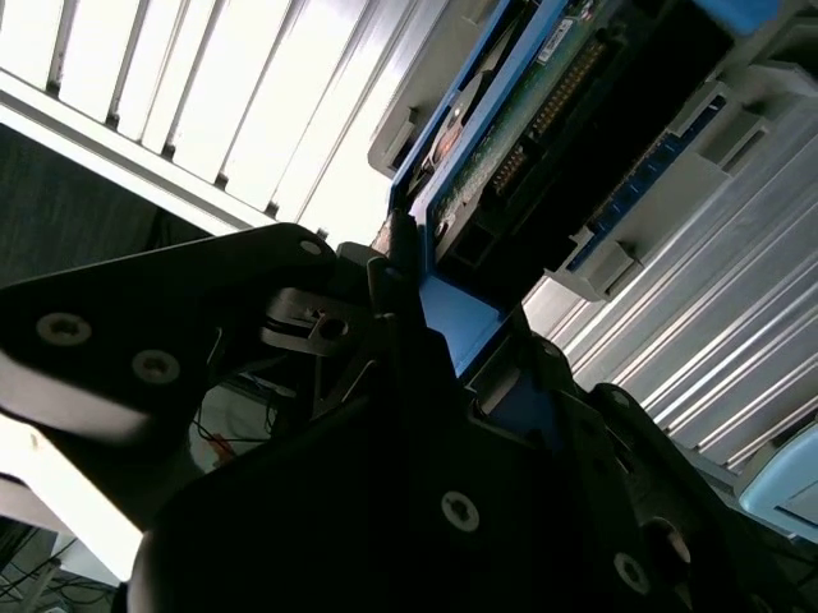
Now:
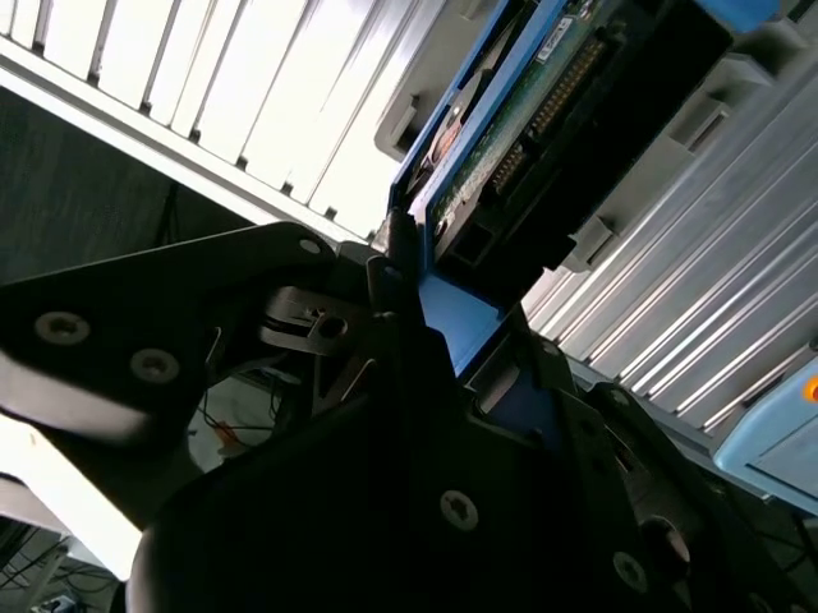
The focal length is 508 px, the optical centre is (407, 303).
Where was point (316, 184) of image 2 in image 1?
[304, 205]
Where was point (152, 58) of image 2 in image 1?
[118, 65]
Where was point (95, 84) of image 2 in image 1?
[54, 94]
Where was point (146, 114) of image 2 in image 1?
[113, 127]
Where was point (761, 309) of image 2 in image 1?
[794, 340]
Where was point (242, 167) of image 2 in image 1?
[221, 187]
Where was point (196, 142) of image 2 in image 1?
[169, 159]
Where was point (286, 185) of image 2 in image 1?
[271, 206]
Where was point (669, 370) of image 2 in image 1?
[690, 405]
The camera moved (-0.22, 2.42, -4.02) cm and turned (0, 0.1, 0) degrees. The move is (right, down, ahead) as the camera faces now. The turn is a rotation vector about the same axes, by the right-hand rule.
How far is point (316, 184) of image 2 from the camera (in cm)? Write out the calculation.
Same point in image 1: (304, 205)
Lens distortion: small
Without the rotation = (304, 205) rotated by (0, -0.1, 0) degrees = (303, 205)
Disparity in y = 205 - 184 = 21 px
Pixels from centre = 205 - 303 = -98 px
Depth = (focal length * move down - pixels from centre * move ahead) / disparity = (508 * 2.42 - (-98) * (-4.02)) / 21 = (1229.36 - 393.96) / 21 = 835.4 / 21 = 39.8 cm
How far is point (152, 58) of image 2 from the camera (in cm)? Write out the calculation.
Same point in image 1: (118, 65)
Lens distortion: small
Without the rotation = (118, 65) rotated by (0, -0.1, 0) degrees = (117, 65)
Disparity in x = 117 - 152 = -35 px
Pixels from centre = 117 - 407 = -290 px
Depth = (focal length * move right - pixels from centre * move ahead) / disparity = (508 * (-0.22) - (-290) * (-4.02)) / (-35) = (-111.76 - 1165.8) / (-35) = -1277.56 / (-35) = 36.5 cm
